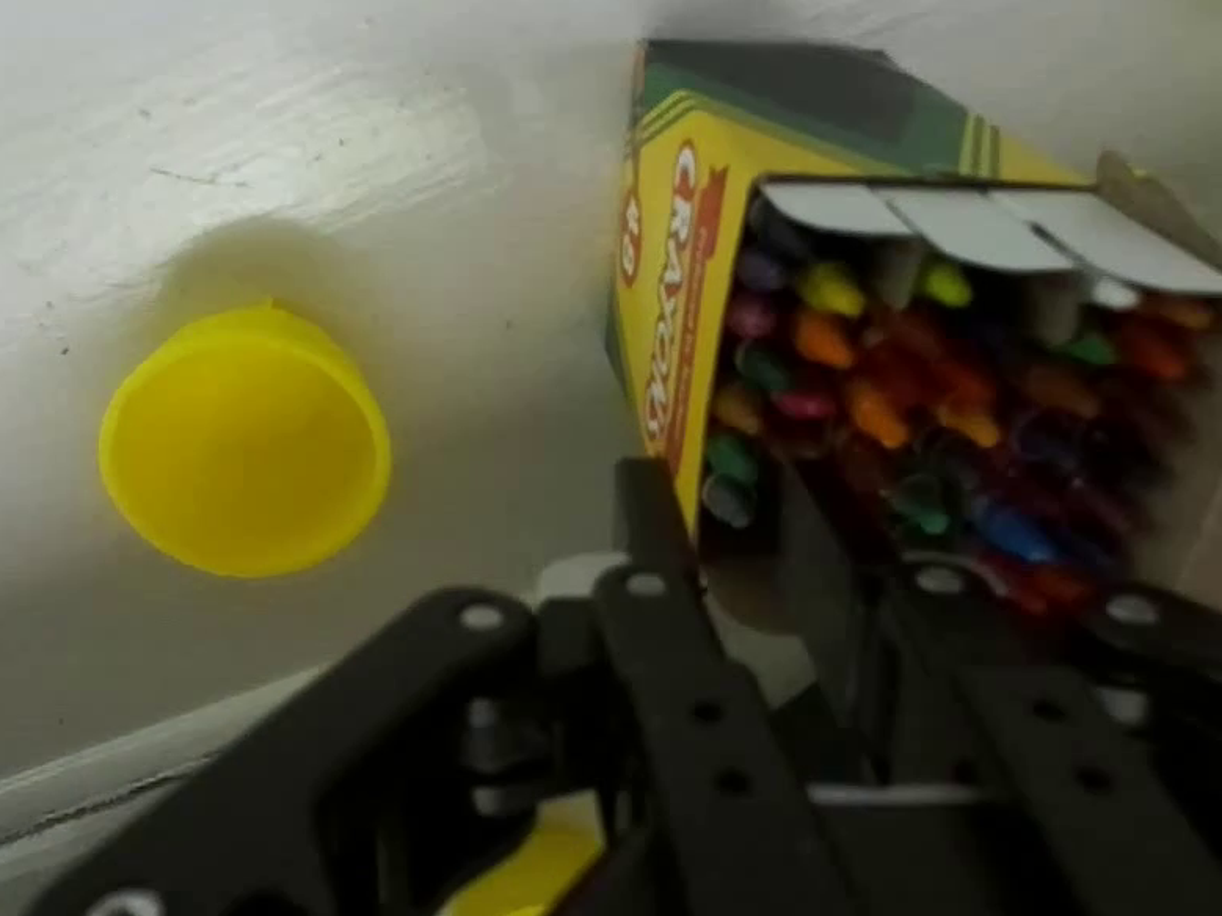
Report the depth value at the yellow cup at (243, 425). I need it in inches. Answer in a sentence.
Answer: Seen from the camera, the yellow cup at (243, 425) lies at a depth of 10.6 in.
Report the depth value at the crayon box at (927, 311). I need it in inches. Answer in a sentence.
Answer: Seen from the camera, the crayon box at (927, 311) lies at a depth of 6.6 in.
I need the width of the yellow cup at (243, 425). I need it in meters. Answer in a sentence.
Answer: To grasp the yellow cup at (243, 425), the gripper must open about 0.060 m.
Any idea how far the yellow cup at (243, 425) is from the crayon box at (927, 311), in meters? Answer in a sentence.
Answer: The yellow cup at (243, 425) and the crayon box at (927, 311) are 0.162 m apart.
